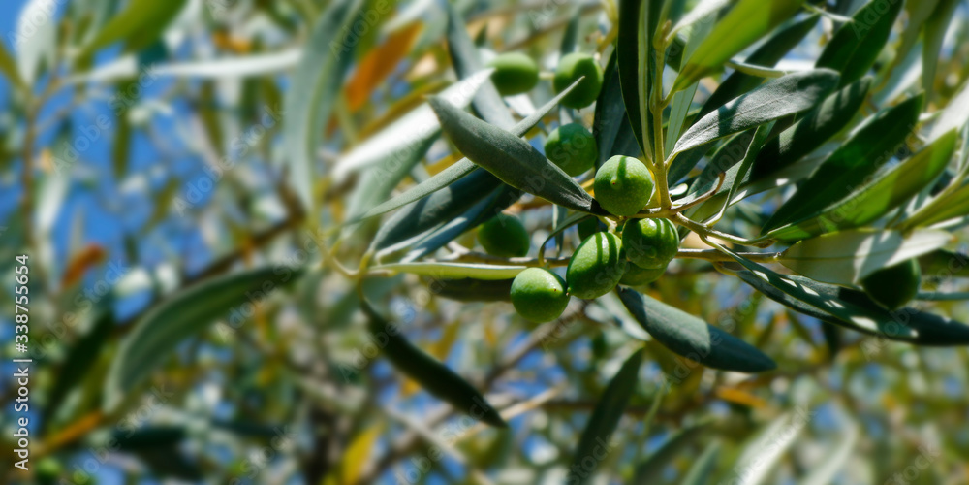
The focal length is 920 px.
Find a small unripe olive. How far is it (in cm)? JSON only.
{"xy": [596, 266], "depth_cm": 23.1}
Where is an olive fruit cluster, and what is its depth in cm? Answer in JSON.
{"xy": [598, 268], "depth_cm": 23.1}
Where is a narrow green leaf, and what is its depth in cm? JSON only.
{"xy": [458, 166], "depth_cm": 23.5}
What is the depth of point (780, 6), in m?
0.194
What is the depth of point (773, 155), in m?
0.249
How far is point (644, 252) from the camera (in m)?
0.230
